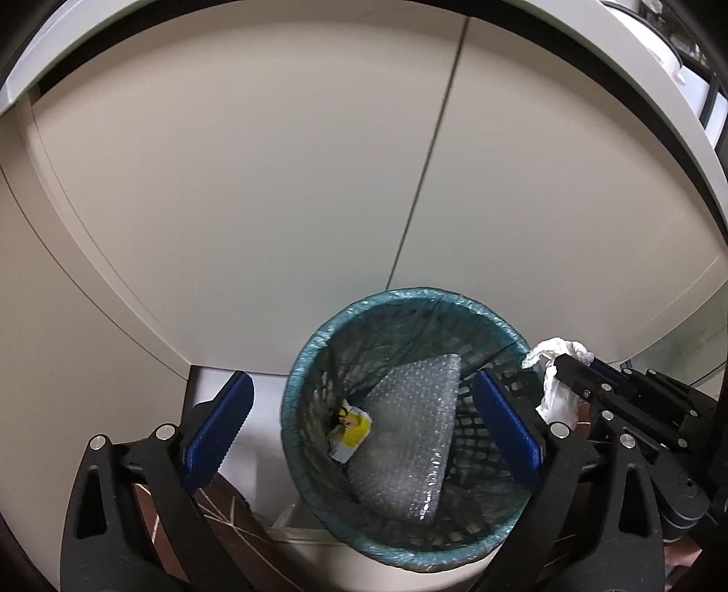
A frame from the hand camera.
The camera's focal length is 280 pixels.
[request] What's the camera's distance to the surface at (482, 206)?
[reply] Roughly 221 millimeters.
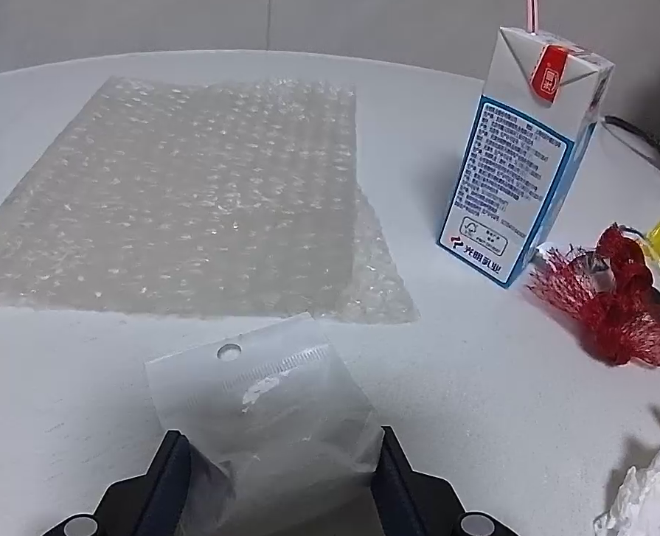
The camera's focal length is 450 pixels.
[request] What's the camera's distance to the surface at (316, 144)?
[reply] Roughly 271 millimeters.
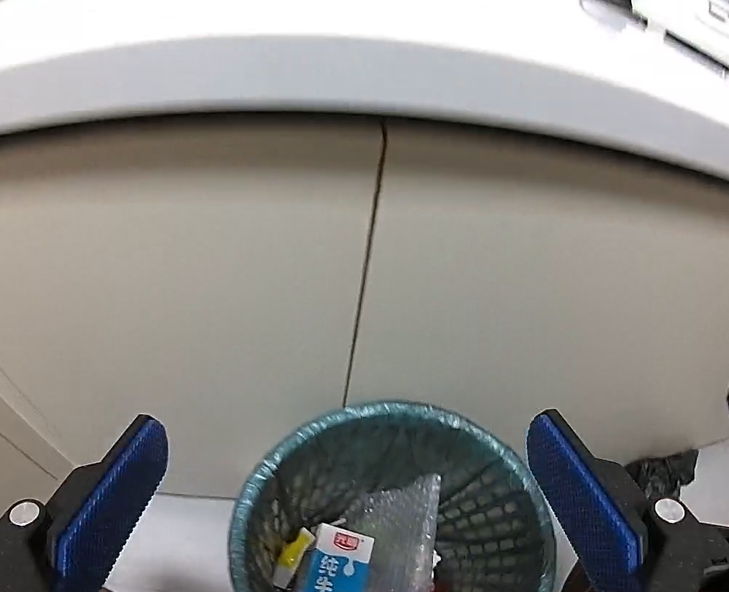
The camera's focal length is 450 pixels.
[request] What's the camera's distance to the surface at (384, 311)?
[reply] Roughly 338 millimeters.
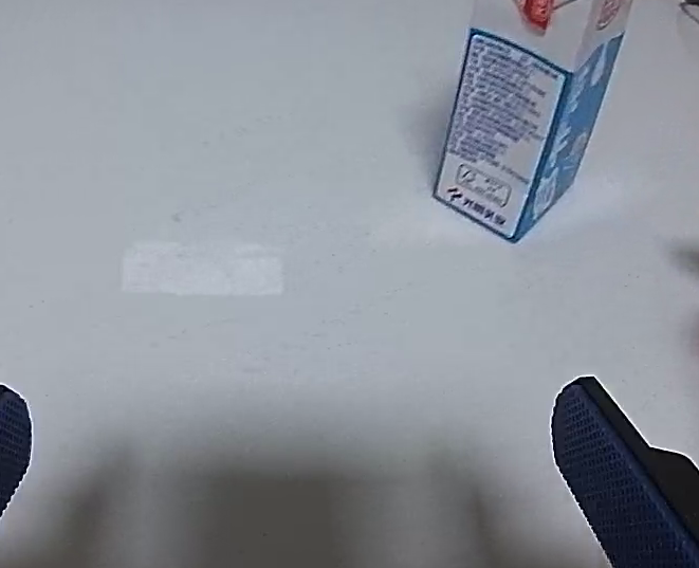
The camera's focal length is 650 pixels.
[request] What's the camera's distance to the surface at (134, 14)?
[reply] Roughly 351 millimeters.
